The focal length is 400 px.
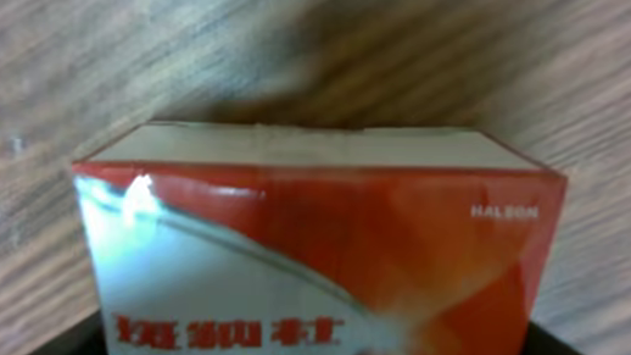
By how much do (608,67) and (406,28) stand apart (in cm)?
4.0

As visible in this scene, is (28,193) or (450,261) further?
(28,193)

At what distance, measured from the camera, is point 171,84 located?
7.8 cm

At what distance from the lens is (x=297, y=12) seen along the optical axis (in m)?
0.07

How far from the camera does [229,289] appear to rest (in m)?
0.06

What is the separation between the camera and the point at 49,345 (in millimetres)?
64

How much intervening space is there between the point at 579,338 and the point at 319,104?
0.292ft

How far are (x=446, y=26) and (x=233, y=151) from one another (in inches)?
1.82

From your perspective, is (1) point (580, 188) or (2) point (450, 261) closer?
(2) point (450, 261)

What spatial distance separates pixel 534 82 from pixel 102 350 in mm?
94

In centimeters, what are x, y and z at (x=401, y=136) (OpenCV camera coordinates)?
(1.6, -0.8, 7.5)

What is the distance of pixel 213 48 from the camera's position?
7.5cm

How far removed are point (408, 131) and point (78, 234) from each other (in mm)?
79

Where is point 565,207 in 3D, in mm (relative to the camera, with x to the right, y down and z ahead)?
(55, 7, 88)

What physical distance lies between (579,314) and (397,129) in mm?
68

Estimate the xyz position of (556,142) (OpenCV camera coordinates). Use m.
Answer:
(0.050, -0.007, 0.082)

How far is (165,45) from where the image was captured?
0.245 feet

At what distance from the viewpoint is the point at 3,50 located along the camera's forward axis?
0.246 ft

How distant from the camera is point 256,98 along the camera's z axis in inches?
3.10

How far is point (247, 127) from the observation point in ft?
0.26
